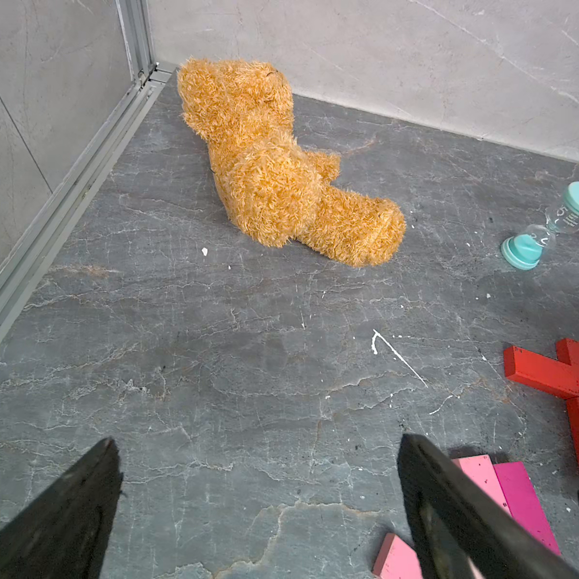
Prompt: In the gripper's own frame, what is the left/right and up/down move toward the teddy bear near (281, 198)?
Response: right 1.3cm, up 3.5cm

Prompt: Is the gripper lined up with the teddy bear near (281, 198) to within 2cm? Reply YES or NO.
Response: NO

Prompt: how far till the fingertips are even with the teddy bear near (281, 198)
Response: 15.6cm

